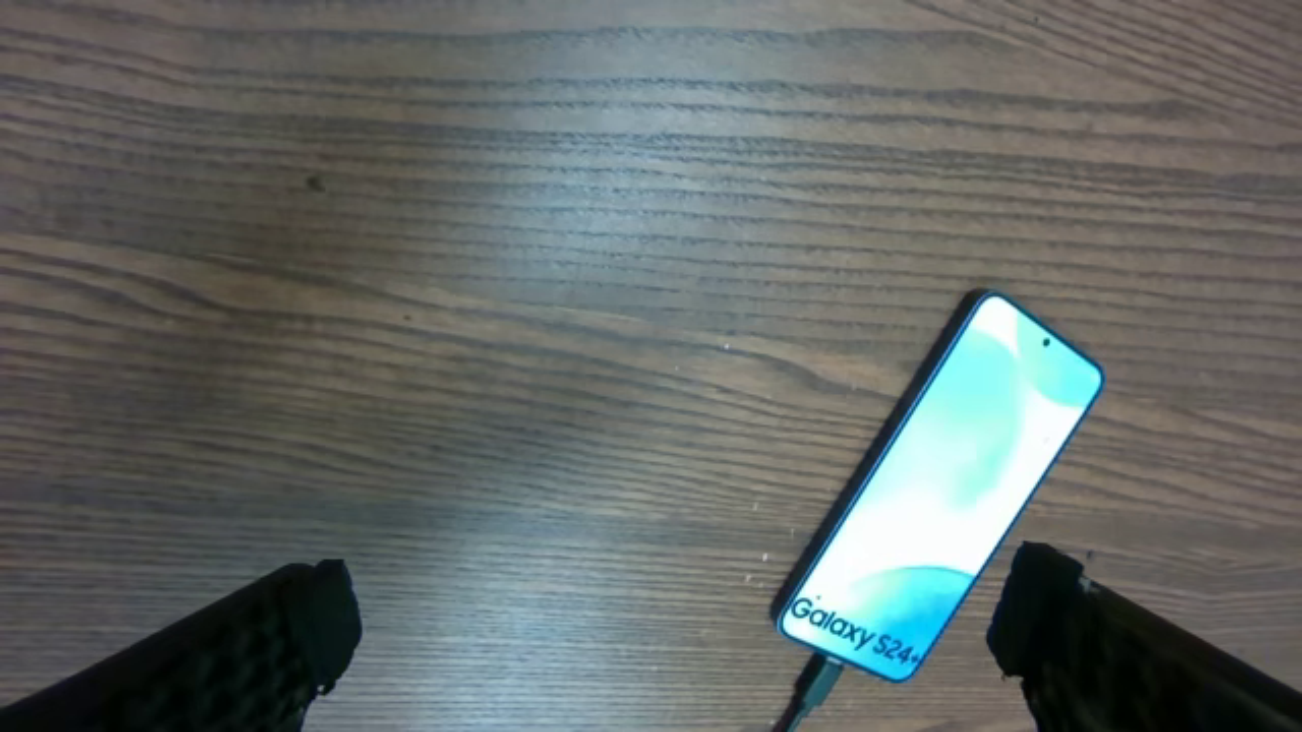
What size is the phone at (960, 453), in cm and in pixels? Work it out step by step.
True size ≈ 15.5 cm
Edge pixels: (829, 655), (1044, 327)
Apparent size = √((1044 - 829)² + (655 - 327)²) = 392 px
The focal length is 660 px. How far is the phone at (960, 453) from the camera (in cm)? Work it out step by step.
Distance from the camera = focal length × true size / apparent size = 660 × 15.5 / 392 = 26.1 cm
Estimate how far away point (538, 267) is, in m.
0.211
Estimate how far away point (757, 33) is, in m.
0.210
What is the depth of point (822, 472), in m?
0.256
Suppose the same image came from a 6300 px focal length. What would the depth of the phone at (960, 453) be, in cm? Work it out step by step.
Distance from the camera = focal length × true size / apparent size = 6300 × 15.5 / 392 = 249.1 cm
